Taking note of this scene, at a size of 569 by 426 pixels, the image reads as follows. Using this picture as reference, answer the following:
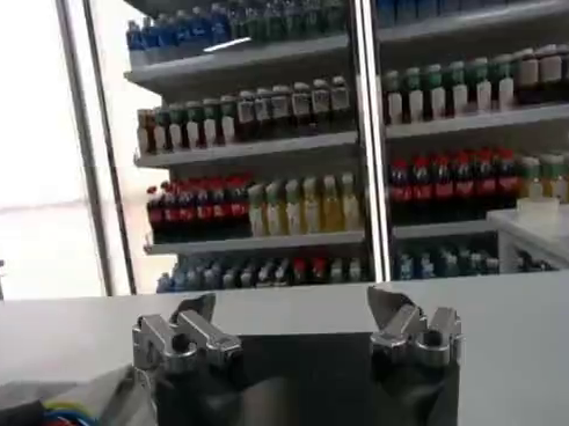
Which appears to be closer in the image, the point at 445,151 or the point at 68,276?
the point at 445,151

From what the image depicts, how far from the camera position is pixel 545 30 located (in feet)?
4.657

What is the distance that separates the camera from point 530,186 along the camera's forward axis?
4.224ft

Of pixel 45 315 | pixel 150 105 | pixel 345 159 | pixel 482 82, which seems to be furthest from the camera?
pixel 150 105

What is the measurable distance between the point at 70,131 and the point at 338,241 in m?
1.822

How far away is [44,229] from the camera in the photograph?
2.420 metres

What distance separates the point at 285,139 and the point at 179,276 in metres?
0.709

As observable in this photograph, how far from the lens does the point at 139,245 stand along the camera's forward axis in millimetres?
2289

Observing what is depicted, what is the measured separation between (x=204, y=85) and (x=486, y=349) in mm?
1563

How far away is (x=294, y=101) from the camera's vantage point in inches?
56.30

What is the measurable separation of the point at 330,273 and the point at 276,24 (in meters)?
0.956

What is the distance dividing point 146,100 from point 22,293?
156.1cm

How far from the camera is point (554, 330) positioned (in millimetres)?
442

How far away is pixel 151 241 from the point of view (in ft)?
5.222

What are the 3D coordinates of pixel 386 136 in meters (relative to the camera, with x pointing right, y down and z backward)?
(0.354, -0.267, -1.339)

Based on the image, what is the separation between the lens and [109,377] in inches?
16.41

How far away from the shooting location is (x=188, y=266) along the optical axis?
68.88 inches

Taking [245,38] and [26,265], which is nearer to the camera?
[245,38]

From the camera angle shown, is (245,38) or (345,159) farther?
(345,159)

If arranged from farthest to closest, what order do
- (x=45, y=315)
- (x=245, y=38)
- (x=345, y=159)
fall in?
(x=345, y=159) → (x=245, y=38) → (x=45, y=315)

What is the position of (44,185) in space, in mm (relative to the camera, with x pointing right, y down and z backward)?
(-1493, -168, -2372)

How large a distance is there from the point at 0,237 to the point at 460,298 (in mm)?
2863

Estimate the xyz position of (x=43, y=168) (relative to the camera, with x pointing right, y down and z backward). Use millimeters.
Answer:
(-1488, -274, -2354)
